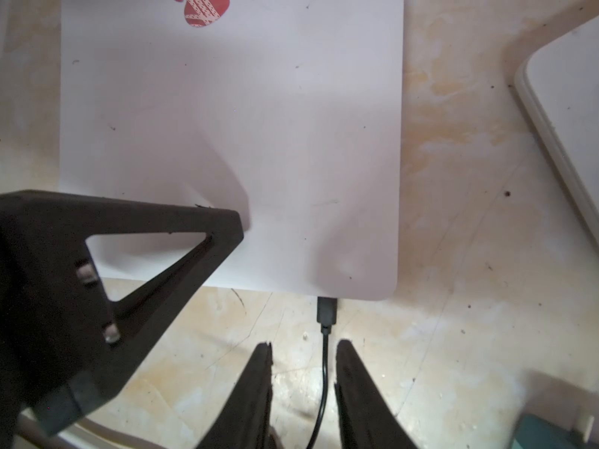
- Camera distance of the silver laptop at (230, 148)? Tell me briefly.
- The depth is 139 millimetres.
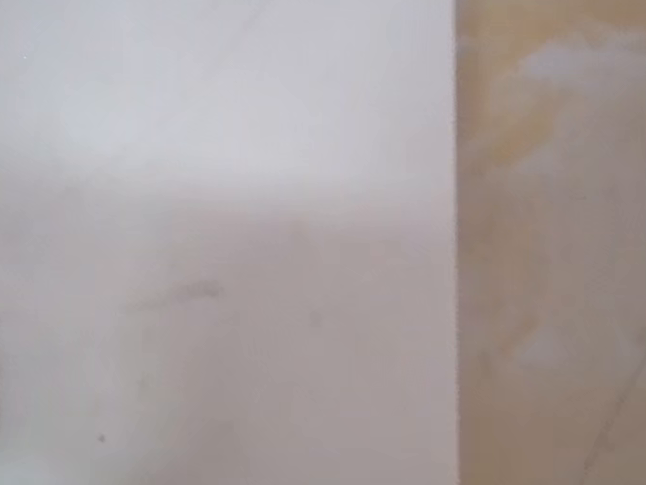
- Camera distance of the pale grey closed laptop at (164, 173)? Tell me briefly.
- The depth is 82 millimetres.
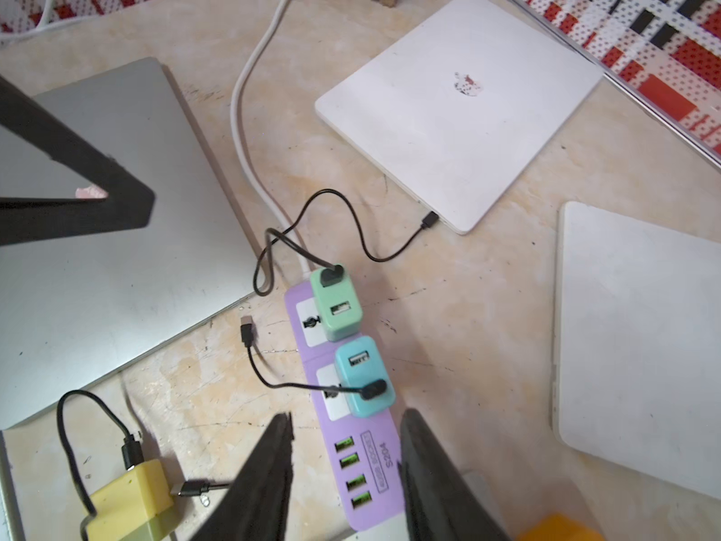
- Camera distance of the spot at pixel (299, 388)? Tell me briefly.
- The depth is 242 millimetres.
